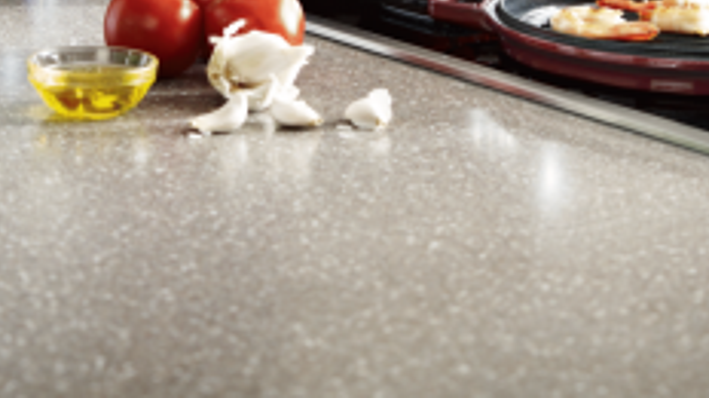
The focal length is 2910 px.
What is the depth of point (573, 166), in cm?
170.2
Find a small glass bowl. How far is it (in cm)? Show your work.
Location: (93, 81)
Endpoints: (29, 81), (154, 81)
Apparent size = 154 - 29 = 125 px
Actual size ≈ 7.7 cm
Distance = focal length · actual size / apparent size = 2910 · 7.7 / 125 = 179.3 cm
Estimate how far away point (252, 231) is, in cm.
160.1
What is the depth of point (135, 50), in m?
1.831
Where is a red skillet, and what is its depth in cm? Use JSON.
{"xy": [707, 53], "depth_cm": 179.7}
